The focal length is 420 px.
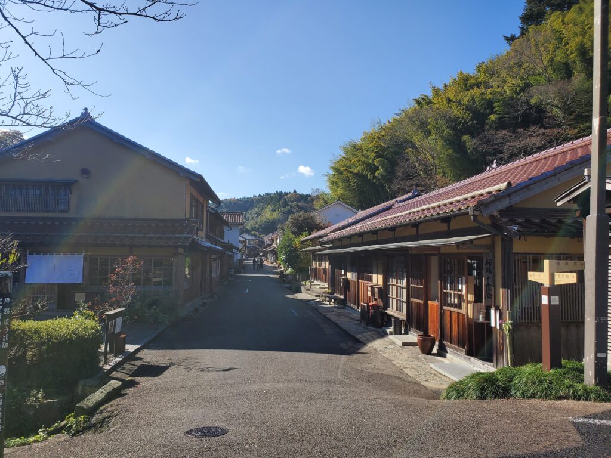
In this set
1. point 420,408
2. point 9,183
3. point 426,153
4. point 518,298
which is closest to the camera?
point 420,408

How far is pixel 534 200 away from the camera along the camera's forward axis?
7.94 meters

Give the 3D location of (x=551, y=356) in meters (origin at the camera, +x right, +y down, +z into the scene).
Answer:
(3.48, 1.81, 5.98)

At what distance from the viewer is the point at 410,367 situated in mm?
9148

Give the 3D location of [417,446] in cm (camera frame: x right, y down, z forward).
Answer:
(106, 206, 399)

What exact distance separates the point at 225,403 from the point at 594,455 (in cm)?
438

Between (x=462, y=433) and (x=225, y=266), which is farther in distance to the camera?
(x=225, y=266)

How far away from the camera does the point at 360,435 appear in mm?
4355

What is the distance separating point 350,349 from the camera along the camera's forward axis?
1109cm

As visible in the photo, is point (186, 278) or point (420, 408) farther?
point (186, 278)

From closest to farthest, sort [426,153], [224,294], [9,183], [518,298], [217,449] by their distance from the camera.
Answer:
1. [217,449]
2. [518,298]
3. [9,183]
4. [224,294]
5. [426,153]

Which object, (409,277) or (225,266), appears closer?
(409,277)

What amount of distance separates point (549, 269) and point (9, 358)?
878 centimetres

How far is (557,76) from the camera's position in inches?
977

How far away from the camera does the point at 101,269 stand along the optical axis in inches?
650

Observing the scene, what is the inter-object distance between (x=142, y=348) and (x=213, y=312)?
7.19 m

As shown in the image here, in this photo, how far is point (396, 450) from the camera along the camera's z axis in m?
3.93

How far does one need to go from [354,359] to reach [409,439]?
5.72m

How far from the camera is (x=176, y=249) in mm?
16500

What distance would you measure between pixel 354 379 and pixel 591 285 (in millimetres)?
4343

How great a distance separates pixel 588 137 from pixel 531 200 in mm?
2738

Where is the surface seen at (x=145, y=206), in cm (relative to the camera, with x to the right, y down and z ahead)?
(-707, -102, 1869)

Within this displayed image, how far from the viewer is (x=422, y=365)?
9227 mm
